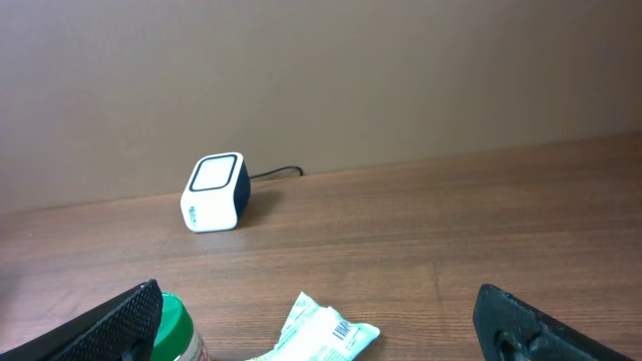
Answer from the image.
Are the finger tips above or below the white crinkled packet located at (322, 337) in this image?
Above.

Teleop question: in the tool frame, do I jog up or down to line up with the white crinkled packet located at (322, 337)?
Down.

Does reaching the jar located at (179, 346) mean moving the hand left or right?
Left.

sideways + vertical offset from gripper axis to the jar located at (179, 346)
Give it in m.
0.100 m left / 0.133 m down.

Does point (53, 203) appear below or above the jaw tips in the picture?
Above.

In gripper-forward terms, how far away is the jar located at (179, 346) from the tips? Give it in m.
0.088 m.

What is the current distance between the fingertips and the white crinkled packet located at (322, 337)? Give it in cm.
19.6 cm.

